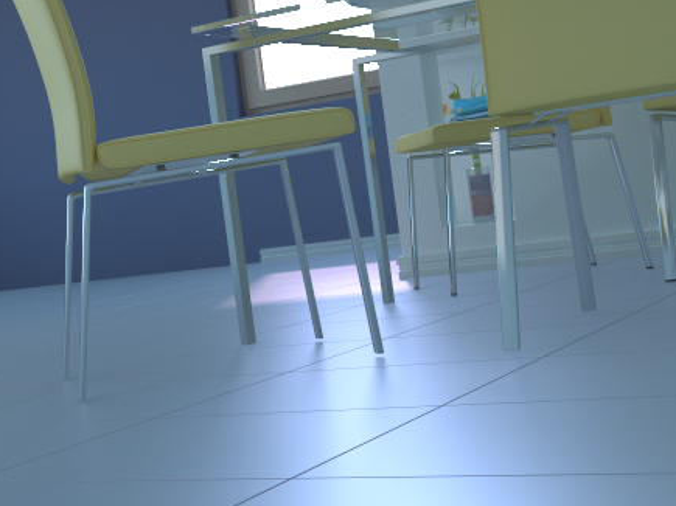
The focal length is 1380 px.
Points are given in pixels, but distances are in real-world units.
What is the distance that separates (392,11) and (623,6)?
0.58m

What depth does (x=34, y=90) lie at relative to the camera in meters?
7.21

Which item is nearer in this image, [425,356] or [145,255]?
[425,356]

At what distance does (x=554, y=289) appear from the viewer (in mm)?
2924

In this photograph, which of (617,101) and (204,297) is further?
(204,297)

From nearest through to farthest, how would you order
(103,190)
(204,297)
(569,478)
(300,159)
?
1. (569,478)
2. (103,190)
3. (204,297)
4. (300,159)

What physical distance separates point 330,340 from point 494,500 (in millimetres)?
1380

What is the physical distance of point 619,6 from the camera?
1.86 meters

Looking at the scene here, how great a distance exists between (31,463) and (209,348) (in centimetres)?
109

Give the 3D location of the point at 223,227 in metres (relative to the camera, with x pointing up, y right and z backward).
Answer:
(0.13, -0.57, -6.77)

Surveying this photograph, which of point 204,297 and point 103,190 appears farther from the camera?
point 204,297

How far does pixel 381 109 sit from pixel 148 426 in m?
4.78

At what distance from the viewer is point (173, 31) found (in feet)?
22.3

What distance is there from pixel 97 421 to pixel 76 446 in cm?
19

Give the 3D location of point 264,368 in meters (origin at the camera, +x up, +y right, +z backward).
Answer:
(-0.18, -0.11, -2.12)

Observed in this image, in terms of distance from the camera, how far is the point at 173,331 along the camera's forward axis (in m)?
3.08

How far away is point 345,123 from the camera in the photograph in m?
2.06

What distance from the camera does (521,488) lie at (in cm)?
109

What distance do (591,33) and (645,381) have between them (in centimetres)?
54

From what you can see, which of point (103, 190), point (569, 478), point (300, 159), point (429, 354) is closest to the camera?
point (569, 478)

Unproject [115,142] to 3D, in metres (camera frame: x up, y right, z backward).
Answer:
(0.16, -0.32, -1.99)

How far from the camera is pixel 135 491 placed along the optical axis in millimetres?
1253

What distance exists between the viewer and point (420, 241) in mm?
3917
